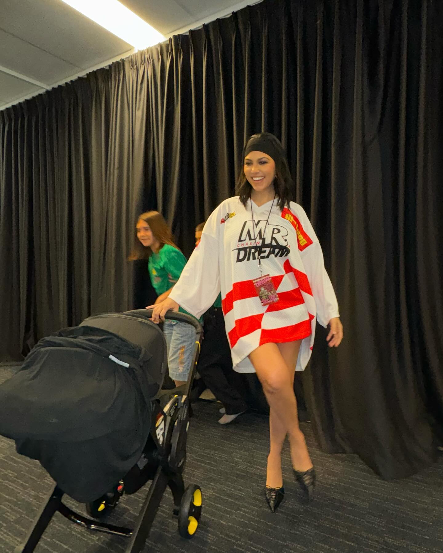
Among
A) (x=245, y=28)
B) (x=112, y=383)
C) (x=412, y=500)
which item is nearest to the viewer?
(x=112, y=383)

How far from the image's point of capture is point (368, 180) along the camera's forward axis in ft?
7.26

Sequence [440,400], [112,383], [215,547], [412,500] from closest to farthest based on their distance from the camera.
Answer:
[112,383]
[215,547]
[412,500]
[440,400]

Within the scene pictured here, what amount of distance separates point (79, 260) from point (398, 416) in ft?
9.87

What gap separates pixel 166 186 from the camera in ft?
10.2

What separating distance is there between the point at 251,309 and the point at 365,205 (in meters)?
1.02

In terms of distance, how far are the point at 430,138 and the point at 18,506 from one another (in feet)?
8.67

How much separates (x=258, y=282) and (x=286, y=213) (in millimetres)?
333

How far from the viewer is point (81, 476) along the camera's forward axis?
105 cm

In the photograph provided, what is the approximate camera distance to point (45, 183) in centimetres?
420

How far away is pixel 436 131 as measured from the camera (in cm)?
215

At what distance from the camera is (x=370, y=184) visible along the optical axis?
2209 millimetres

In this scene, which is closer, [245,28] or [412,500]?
[412,500]

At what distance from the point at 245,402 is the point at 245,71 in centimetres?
216

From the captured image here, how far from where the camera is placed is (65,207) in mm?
3945

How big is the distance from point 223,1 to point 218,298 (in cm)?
196

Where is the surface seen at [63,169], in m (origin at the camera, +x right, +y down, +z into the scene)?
(-1.54, -1.05, 3.96)

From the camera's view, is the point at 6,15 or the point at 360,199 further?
the point at 6,15

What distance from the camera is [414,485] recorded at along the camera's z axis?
1.82 meters

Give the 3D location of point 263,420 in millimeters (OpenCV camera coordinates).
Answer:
(263, 912, 2566)

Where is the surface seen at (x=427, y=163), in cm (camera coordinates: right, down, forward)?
(108, -59, 213)

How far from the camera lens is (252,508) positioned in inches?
65.9

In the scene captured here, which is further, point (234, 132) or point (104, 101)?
point (104, 101)
